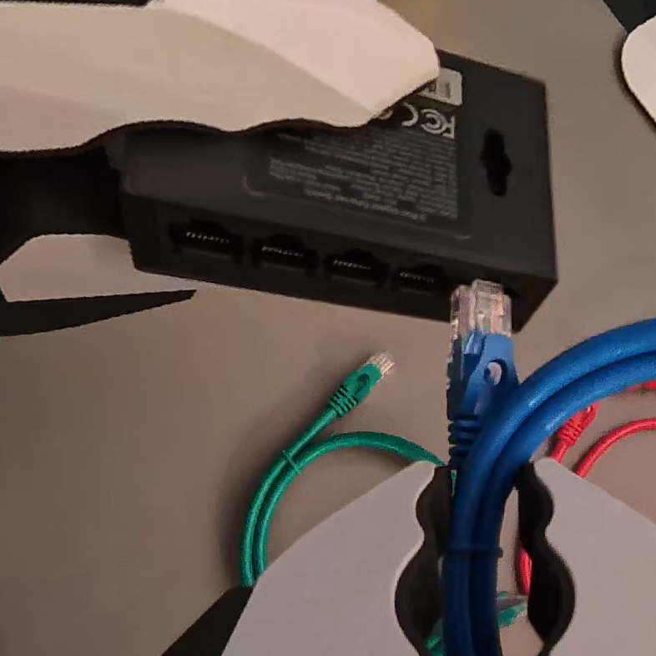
So how far is the black switch at (x=387, y=194) from pixel (x=108, y=240)? Use a full sentence.
Measured in 3D, the distance from the black switch at (x=387, y=194) to pixel (x=108, y=240) is 2.3 inches.
Pixel (x=265, y=199) — depth? Tell me briefly.
By my estimate, pixel (x=265, y=199) is 5.5 inches from the camera.
what depth is the black switch at (x=387, y=194) at
Use a full sentence.
From the viewpoint of this photo, the black switch at (x=387, y=194) is 5.7 inches away.
Pixel (x=258, y=99) and pixel (x=265, y=199): distance? Use a full sentence.
The actual distance between pixel (x=258, y=99) and pixel (x=265, y=199) is close to 0.6 inches.
Is pixel (x=108, y=240) nearer than 9 inches to the camera or not?
yep
Checking: how far is pixel (x=173, y=370) from my camera right now? Use a full sentence.
From where the picture was taken, pixel (x=173, y=370) is about 13.7 inches away.
How far is pixel (x=258, y=99) from me, looking through this camera? Use a full sentence.
The distance between the camera and pixel (x=258, y=99) comes out to 5.5 inches.
